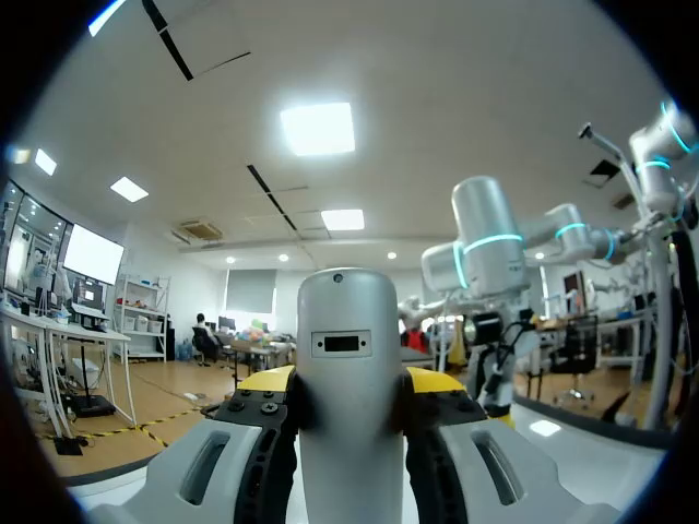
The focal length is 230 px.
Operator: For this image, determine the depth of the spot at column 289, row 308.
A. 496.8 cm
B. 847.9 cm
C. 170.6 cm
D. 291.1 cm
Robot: A
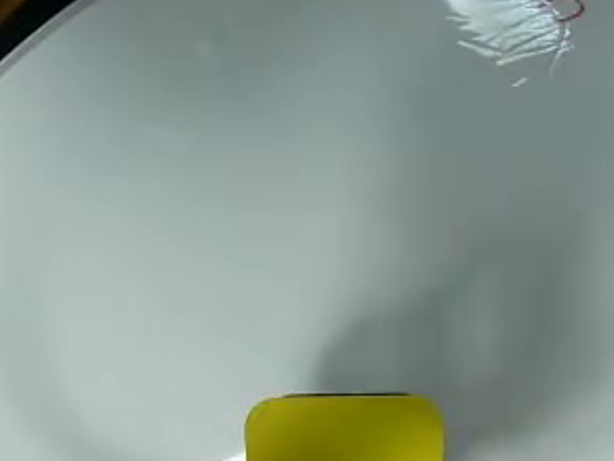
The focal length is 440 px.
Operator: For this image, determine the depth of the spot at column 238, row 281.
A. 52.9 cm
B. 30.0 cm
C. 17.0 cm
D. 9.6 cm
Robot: C
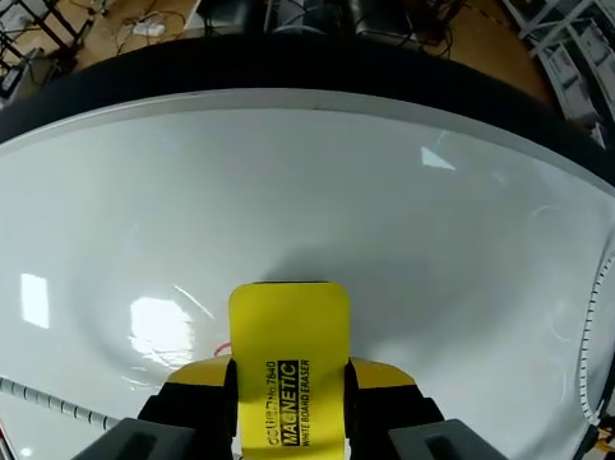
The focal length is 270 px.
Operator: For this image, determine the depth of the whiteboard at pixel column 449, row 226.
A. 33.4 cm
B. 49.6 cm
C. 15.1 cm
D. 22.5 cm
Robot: C
